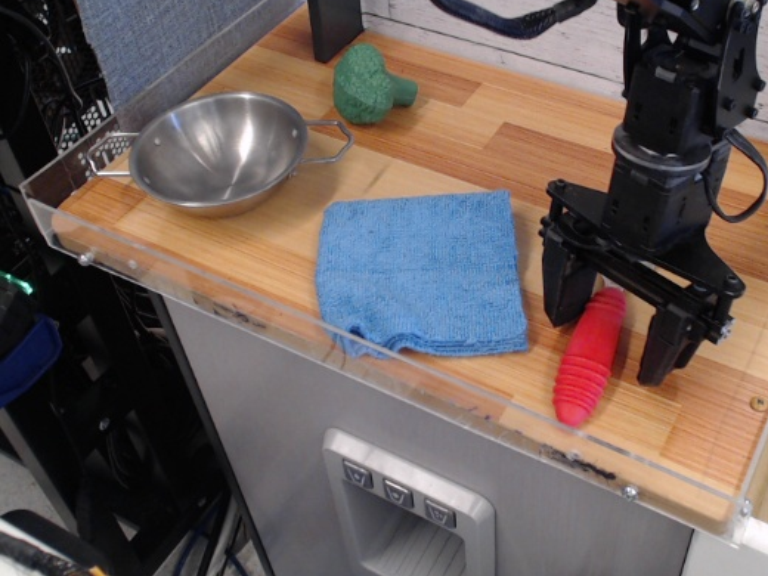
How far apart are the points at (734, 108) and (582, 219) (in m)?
0.09
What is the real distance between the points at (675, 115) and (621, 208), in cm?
5.1
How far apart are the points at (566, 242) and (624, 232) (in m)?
0.04
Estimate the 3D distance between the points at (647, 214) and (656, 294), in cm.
4.0
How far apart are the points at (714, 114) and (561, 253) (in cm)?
10.1
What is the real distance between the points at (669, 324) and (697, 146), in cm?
7.5
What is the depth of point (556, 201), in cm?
41.8
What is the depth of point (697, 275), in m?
0.37
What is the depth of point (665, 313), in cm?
37.6
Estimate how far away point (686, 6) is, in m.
0.30
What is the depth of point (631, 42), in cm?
34.8
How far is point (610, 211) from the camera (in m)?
0.38
